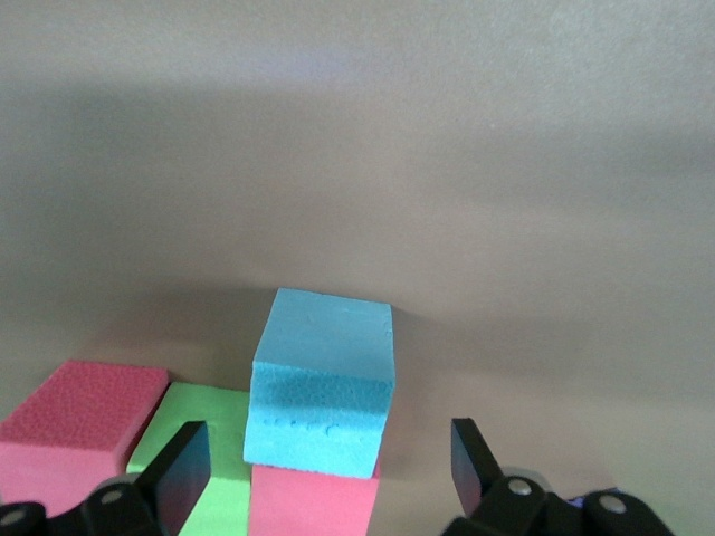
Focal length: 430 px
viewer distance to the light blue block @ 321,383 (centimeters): 17.1
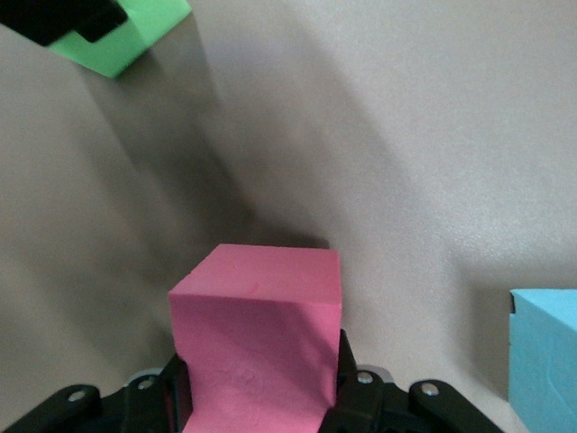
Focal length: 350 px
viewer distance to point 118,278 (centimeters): 20.3
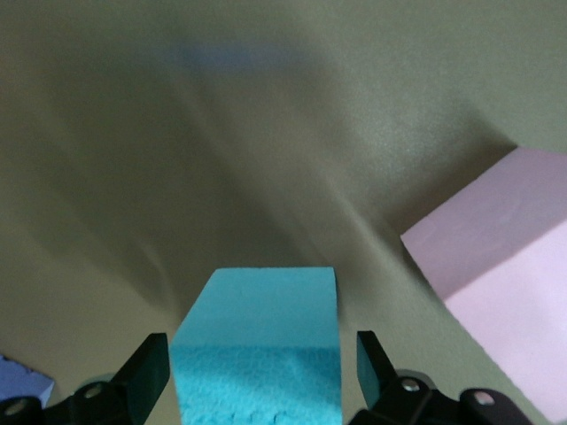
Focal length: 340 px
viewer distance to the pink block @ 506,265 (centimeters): 9.8
